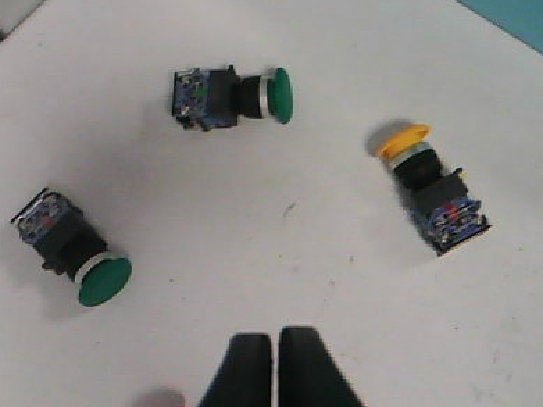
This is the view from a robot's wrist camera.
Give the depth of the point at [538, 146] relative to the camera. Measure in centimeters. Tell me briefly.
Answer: In this image, the depth of the point at [538, 146] is roughly 42.8 centimeters.
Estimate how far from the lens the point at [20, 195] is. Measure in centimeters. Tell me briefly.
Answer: The point at [20, 195] sits 46.8 centimeters from the camera.
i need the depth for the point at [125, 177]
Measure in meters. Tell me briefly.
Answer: In this image, the depth of the point at [125, 177] is roughly 0.464 meters.
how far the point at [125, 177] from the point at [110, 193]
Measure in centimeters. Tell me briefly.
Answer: Between the point at [125, 177] and the point at [110, 193], the distance is 1.5 centimeters.
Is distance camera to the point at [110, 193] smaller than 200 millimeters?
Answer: No
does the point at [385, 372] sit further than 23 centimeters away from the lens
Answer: Yes
